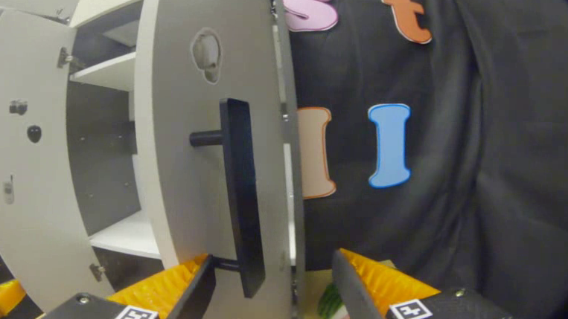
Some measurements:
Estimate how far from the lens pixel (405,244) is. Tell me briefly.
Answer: It's roughly 789 mm from the lens.
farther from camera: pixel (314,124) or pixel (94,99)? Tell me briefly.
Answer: Pixel (314,124) is farther.
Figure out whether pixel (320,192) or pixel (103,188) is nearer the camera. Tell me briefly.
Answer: Going with pixel (103,188).
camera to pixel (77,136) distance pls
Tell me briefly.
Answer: 410 mm from the camera.
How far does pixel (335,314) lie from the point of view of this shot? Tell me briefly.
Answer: Maybe 535 mm.
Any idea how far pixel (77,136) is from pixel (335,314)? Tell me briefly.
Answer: My estimate is 872 mm.
